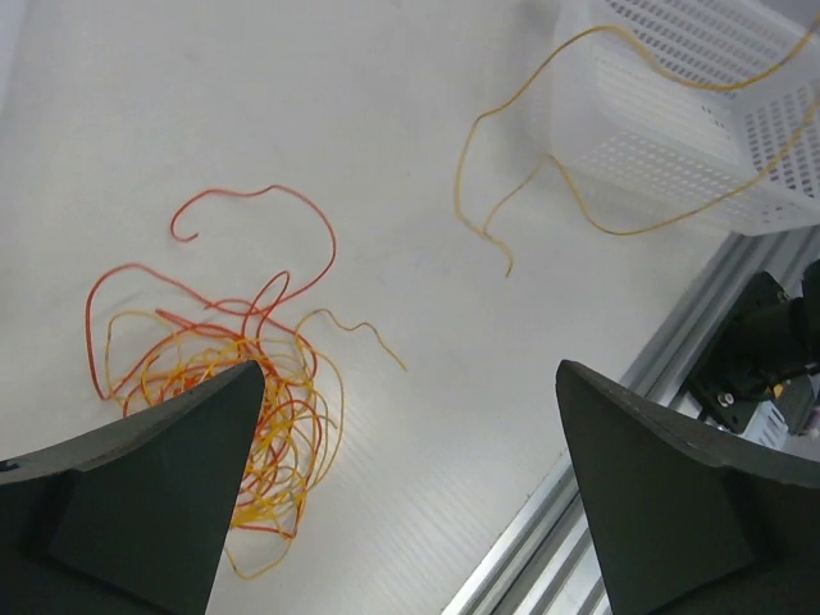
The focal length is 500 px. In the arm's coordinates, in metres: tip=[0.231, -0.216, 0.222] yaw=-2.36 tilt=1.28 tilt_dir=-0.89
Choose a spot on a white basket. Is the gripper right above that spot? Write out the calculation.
White basket: at (673, 144)
Going straight down, the gripper lands at: (290, 459)
Gap right in the picture ≈ 0.279 m
Gap up in the picture ≈ 0.250 m
Picture right, in the arm's axes = (cos(yaw), sin(yaw)) = (cos(-2.36), sin(-2.36)) = (-0.710, -0.704)
Picture up, in the arm's axes = (-sin(yaw), cos(yaw)) = (0.704, -0.710)
Move = gap right · picture right + gap up · picture up = 0.279 · (-0.710, -0.704) + 0.250 · (0.704, -0.710) = (-0.022, -0.374) m
Goal = tip + move = (0.231, -0.216) + (-0.022, -0.374) = (0.209, -0.590) m
Distance to move = √((-0.022)² + (-0.374)²) = 0.375 m
Lined up (within 0.02 m)? 0.375 ≥ 0.02, so no
